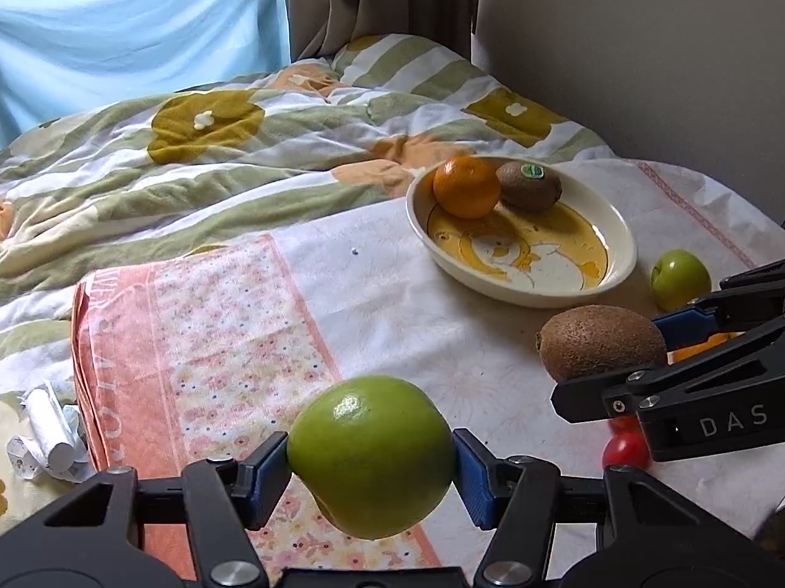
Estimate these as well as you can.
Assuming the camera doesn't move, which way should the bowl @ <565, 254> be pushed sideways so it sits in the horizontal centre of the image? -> left
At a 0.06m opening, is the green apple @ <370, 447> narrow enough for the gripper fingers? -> yes
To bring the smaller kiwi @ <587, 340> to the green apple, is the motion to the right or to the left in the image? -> left
